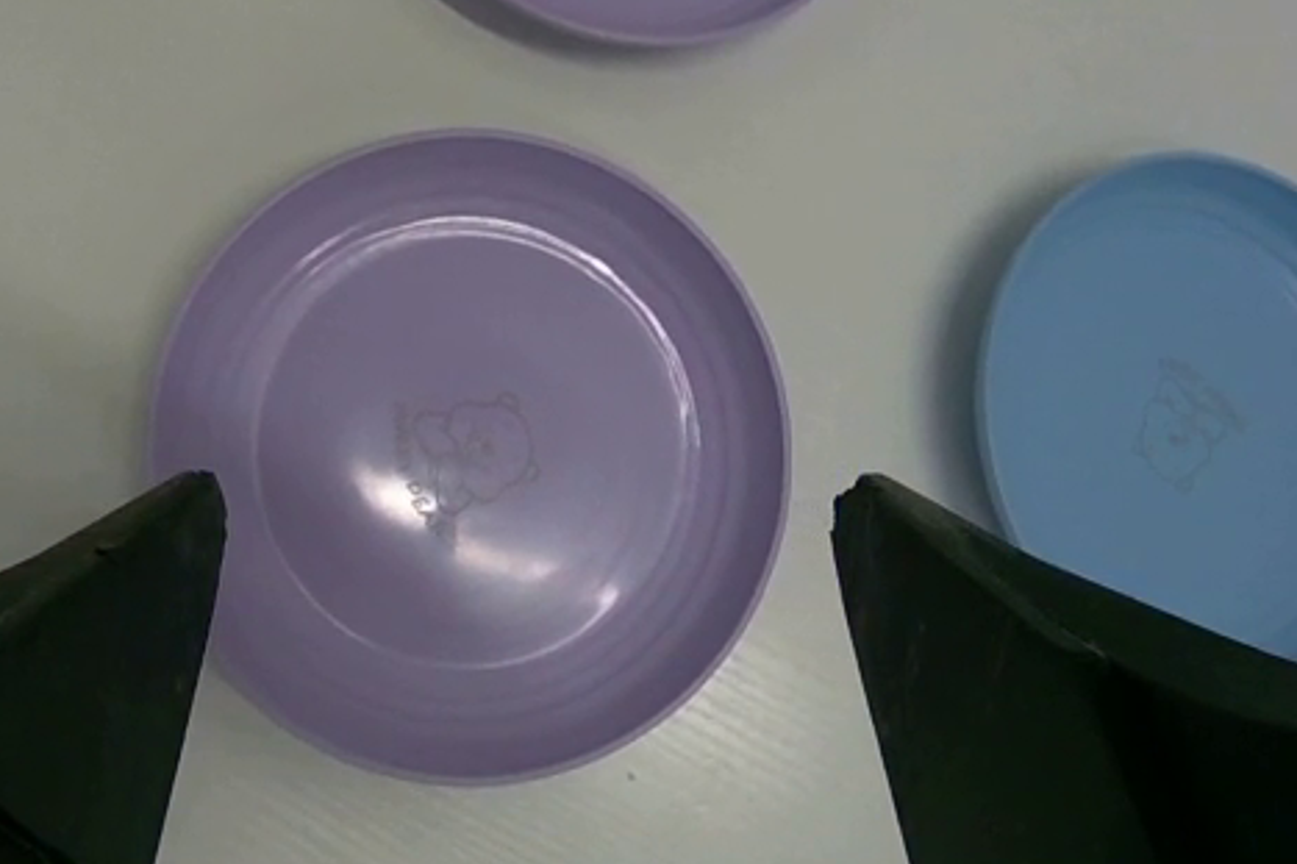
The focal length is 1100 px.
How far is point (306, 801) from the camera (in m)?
0.328
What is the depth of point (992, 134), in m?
0.419
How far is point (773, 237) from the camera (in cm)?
39.2
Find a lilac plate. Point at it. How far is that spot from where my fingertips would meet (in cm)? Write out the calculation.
Where the fingertips would meet: pixel (524, 498), depth ≈ 14.9 cm
Lilac plate: pixel (473, 381), depth ≈ 35.9 cm
Ahead = object depth − fingertip depth = 35.9 − 14.9 = 21.0 cm
Right of the fingertips ≈ -2.1 cm
Down from the fingertips ≈ -0.7 cm
Distance = √(ahead² + right² + down²) = √(21.0² + (-2.1)² + (-0.7)²) = 21.1 cm
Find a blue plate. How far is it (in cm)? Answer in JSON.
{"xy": [1195, 395], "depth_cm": 41.6}
